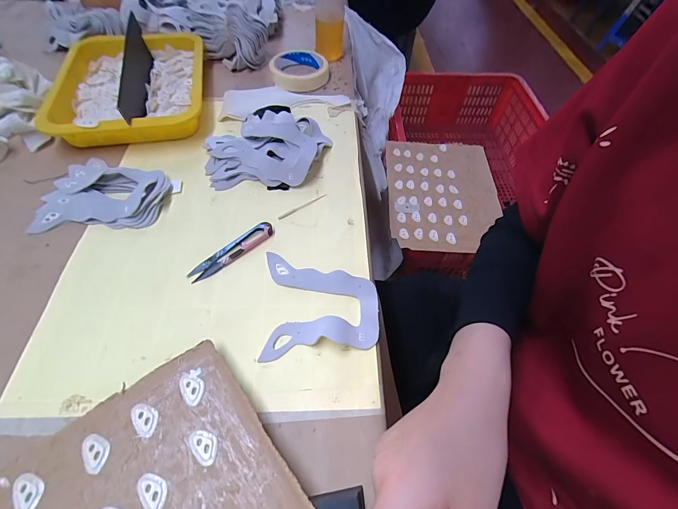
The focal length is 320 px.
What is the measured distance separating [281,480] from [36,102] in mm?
561

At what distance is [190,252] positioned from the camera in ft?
1.134

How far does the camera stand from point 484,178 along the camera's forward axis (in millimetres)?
726

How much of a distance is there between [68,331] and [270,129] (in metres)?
0.302

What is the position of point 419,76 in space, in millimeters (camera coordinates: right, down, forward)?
(247, -545, 973)

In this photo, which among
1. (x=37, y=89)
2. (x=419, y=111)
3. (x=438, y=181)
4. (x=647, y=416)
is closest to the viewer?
(x=647, y=416)

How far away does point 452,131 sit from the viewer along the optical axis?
3.645 ft

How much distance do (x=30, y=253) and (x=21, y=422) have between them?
17.1 centimetres

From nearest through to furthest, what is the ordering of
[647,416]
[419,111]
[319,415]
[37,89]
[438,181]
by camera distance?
[647,416] < [319,415] < [37,89] < [438,181] < [419,111]

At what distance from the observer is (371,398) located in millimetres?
273

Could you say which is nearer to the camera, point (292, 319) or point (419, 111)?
point (292, 319)

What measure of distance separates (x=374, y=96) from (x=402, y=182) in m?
0.261

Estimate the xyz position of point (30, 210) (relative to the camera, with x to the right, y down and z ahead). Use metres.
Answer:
(-0.349, -0.049, 0.358)

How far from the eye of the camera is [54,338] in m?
0.292

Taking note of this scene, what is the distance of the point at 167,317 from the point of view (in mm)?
307

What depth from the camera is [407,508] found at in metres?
0.175

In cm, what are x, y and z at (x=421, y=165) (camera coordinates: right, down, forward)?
(19.4, -20.8, 74.4)

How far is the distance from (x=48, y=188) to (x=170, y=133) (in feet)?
0.507

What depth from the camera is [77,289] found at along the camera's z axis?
12.36 inches

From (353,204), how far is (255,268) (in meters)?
0.141

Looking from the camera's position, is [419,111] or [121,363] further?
[419,111]

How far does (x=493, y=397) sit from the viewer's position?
20.5 cm

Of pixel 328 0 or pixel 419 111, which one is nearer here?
pixel 328 0
